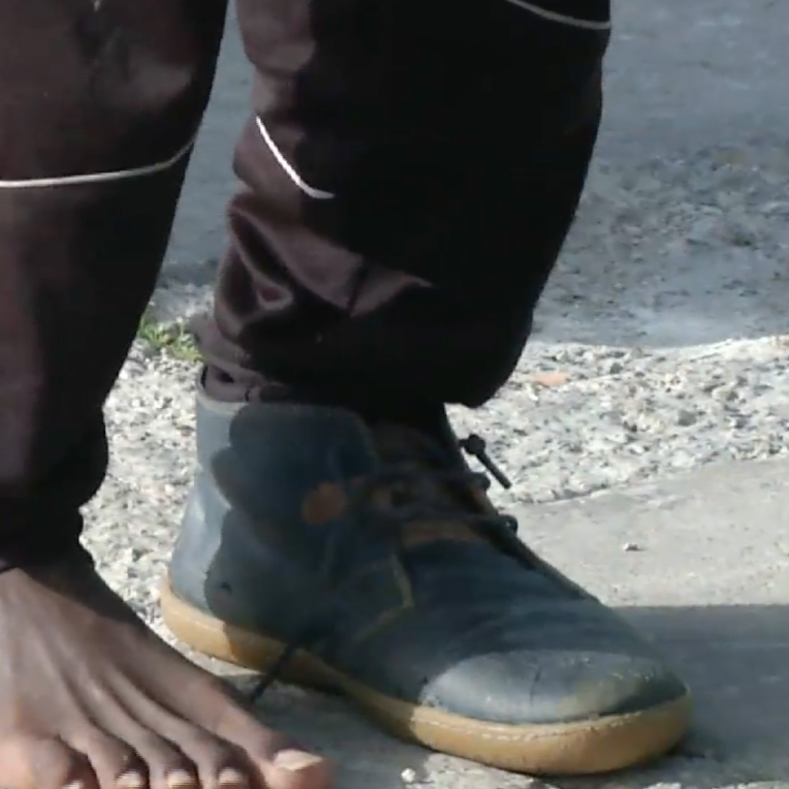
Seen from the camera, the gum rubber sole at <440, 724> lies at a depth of 1.4 meters.
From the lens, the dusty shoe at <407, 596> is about 1.5 meters away.
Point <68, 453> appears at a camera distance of 1.4 meters.
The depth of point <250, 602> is 1.5 meters.
